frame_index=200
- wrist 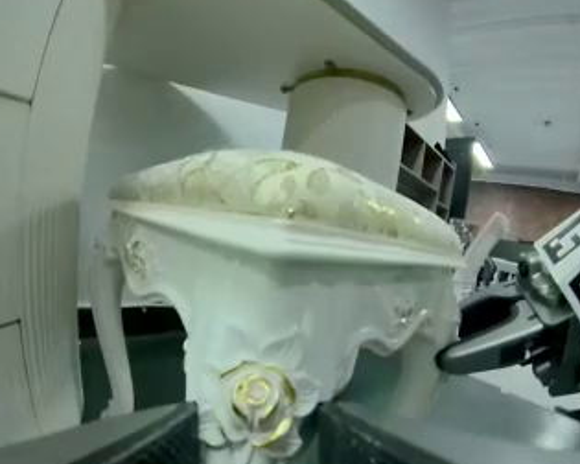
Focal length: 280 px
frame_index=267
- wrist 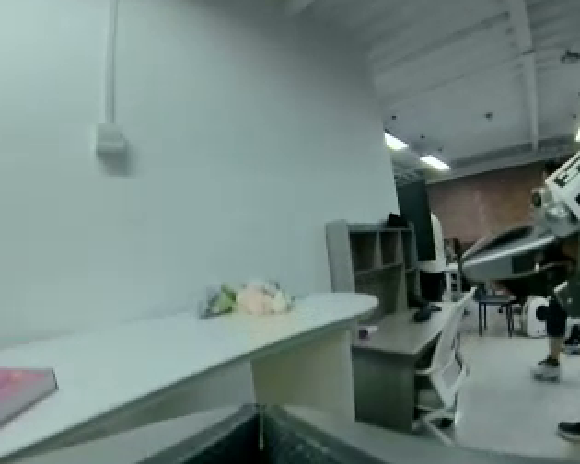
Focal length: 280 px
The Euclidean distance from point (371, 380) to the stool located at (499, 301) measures 244.5 cm.
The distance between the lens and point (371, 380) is 121.1 cm.
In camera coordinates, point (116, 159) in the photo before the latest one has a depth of 64.0 cm.
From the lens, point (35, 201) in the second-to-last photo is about 22.1 cm away.
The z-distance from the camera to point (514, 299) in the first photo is 23.5 cm.
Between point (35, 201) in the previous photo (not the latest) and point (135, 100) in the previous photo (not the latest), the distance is 55.2 cm.
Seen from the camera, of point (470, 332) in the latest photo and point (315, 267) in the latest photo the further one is point (470, 332) in the latest photo.
